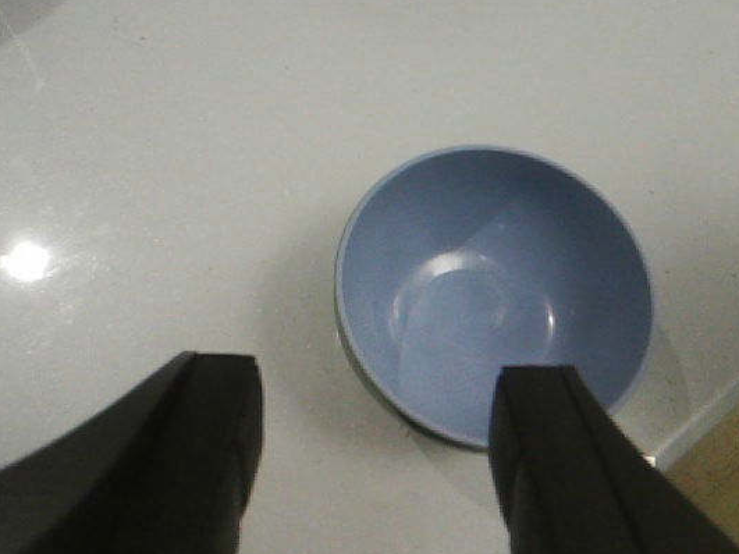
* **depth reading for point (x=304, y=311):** 34 centimetres.
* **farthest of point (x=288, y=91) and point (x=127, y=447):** Point (x=288, y=91).
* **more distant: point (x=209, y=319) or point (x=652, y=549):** Point (x=209, y=319).
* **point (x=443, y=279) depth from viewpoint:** 33 centimetres.
